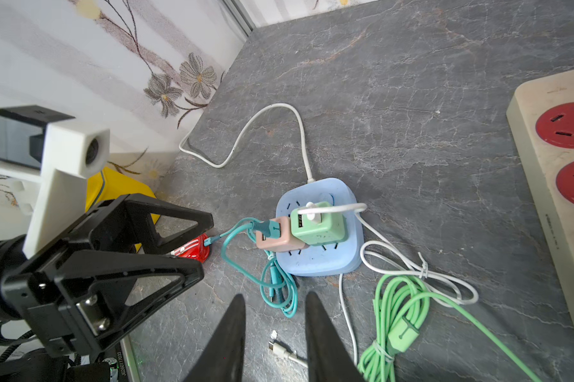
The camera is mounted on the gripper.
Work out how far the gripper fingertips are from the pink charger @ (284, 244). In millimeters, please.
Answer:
Approx. 112 millimeters.
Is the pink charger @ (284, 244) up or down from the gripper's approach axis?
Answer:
Down.
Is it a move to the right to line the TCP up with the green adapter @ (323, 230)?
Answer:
Yes.
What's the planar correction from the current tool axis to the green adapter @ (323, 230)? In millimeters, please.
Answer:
Right: 44 millimeters, down: 29 millimeters.
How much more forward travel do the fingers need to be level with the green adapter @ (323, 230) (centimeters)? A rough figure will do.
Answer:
Approx. 9 centimeters.
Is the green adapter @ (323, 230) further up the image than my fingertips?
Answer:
Yes.
